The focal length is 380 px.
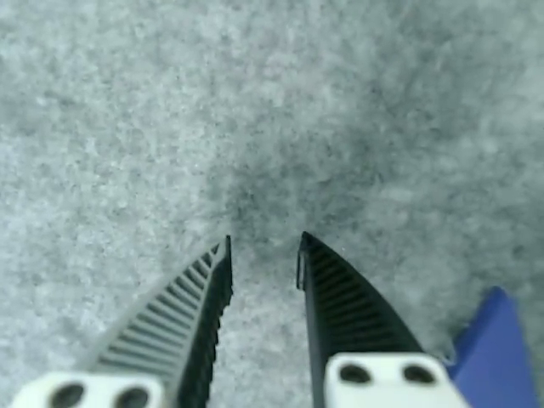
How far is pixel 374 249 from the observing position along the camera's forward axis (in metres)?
0.121

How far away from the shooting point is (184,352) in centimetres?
7.9

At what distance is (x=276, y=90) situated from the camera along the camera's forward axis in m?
0.111

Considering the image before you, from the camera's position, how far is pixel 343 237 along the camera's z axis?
12.1 centimetres

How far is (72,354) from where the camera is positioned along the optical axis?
0.138 m

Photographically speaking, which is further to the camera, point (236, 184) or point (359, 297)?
point (236, 184)

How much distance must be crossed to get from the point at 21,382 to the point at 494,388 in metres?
0.164

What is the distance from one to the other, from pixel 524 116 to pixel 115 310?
0.141m

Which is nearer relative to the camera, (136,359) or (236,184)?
(136,359)

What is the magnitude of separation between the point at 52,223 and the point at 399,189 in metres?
0.112

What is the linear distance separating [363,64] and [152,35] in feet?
0.197

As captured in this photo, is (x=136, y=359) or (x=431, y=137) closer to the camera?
(x=136, y=359)

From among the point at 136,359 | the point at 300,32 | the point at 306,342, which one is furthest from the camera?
the point at 306,342

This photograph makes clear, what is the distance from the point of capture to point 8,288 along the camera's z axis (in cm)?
13.4

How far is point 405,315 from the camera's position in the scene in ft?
0.413

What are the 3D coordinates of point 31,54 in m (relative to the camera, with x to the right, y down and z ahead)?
(-0.071, -0.045, 0.113)

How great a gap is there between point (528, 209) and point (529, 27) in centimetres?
5.1

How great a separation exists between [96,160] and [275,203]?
0.058 metres

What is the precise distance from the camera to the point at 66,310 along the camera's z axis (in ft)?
0.439

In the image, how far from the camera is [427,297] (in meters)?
0.124

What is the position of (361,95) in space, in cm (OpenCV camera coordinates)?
(2.6, -3.2, 10.9)

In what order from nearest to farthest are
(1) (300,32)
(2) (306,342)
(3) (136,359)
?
(3) (136,359) < (1) (300,32) < (2) (306,342)

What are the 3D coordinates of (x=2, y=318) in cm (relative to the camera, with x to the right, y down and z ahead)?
(-9.6, 3.9, 13.6)
